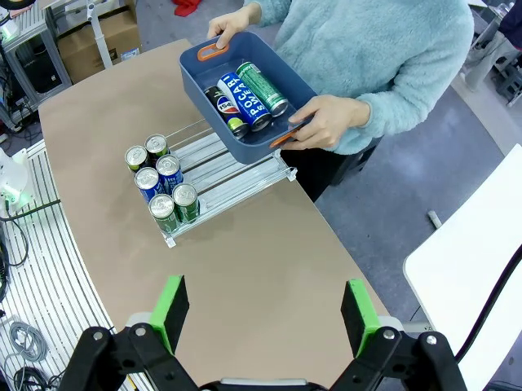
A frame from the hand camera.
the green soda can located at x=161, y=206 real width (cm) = 4.6
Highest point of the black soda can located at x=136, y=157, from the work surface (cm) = 12.6
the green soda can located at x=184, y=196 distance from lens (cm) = 58.7
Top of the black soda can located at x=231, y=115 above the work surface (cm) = 25.2
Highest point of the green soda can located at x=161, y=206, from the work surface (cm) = 14.3
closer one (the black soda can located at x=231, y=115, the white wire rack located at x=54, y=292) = black soda can
